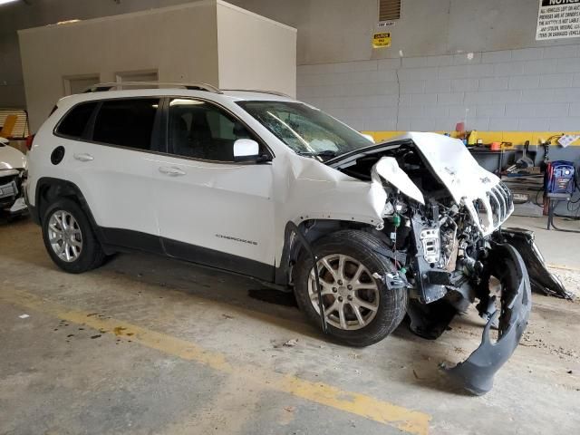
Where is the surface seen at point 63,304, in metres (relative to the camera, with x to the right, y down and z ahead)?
(-1.96, 0.75, 3.89)

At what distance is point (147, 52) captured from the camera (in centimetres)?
868

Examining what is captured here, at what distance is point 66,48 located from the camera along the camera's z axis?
387 inches

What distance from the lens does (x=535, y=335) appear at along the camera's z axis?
338 centimetres

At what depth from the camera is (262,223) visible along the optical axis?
3334 millimetres

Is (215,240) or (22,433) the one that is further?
(215,240)

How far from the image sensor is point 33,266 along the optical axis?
16.1ft

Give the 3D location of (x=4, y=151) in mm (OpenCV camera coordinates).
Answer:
(-4397, -1010, 6914)

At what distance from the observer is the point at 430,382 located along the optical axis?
275 centimetres

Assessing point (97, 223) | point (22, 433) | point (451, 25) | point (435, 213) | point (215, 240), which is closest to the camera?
point (22, 433)

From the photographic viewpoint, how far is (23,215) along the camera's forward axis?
24.5 feet

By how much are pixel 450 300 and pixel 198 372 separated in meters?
1.86

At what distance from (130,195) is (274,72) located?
5634mm

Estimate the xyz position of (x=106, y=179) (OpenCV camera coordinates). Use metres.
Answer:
(-1.66, -0.34, 4.07)

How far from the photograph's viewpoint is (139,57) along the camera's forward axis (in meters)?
8.81

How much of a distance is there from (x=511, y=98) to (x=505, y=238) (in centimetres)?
467

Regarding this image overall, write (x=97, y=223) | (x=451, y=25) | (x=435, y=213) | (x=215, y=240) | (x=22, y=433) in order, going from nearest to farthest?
(x=22, y=433), (x=435, y=213), (x=215, y=240), (x=97, y=223), (x=451, y=25)

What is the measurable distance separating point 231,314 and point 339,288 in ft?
3.54

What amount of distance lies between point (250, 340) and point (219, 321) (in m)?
0.41

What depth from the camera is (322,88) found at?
905 cm

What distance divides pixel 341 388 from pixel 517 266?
1.45 meters

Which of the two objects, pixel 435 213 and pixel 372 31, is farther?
pixel 372 31
